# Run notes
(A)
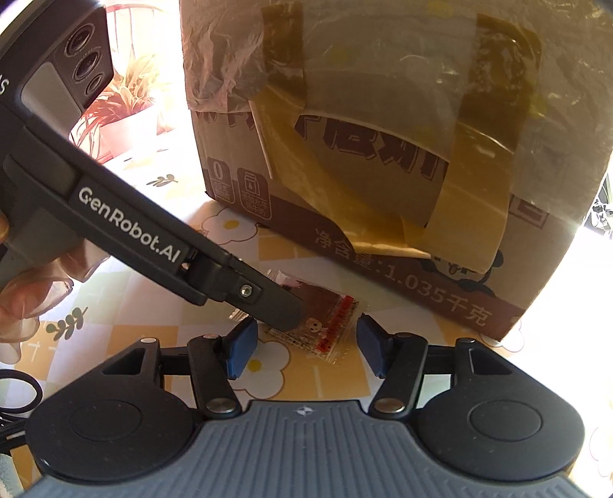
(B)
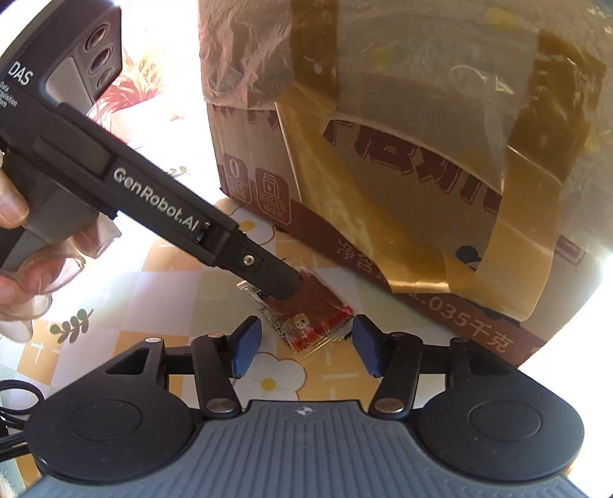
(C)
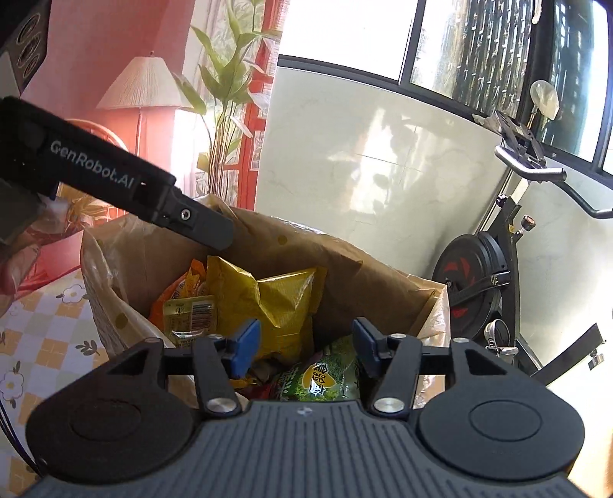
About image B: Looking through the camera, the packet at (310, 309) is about 163 millimetres away.
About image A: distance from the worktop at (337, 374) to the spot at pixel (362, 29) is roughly 174 millimetres
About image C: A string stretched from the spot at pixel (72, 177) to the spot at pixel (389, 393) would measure 120 millimetres.
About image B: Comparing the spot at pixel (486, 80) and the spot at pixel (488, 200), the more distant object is the spot at pixel (488, 200).
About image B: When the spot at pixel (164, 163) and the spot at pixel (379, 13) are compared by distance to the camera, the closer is the spot at pixel (379, 13).
